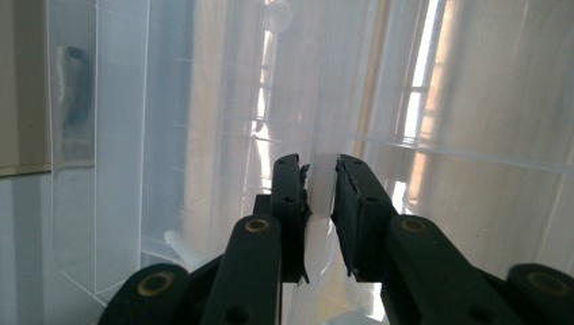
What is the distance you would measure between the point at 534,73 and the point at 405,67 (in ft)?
0.288

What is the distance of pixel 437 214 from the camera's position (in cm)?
24.8

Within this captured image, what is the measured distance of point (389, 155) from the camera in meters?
0.263

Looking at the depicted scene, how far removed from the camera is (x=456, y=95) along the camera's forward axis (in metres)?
0.233

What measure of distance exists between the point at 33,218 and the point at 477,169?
1.324 m

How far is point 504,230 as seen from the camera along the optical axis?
22.7 centimetres

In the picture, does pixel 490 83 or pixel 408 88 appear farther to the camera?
pixel 408 88

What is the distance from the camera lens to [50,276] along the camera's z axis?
1.103 meters

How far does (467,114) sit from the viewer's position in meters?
0.230

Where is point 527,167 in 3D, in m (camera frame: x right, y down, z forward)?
(0.178, 0.004, 0.216)

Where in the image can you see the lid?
(324, 102)

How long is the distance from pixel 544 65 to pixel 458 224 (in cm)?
13.1

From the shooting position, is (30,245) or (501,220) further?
(30,245)

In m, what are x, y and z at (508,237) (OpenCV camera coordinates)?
(0.171, 0.059, 0.226)

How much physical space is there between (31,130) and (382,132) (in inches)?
47.93

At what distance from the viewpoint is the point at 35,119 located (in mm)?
1006

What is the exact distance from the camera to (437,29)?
234 mm
